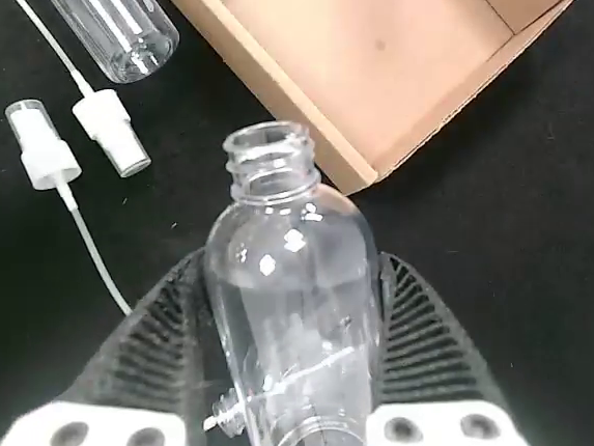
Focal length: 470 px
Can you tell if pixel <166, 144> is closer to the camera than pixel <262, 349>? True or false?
false
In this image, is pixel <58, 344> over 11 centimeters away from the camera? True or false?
true
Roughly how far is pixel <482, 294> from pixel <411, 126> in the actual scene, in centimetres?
10.5
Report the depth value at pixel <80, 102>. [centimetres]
23.5
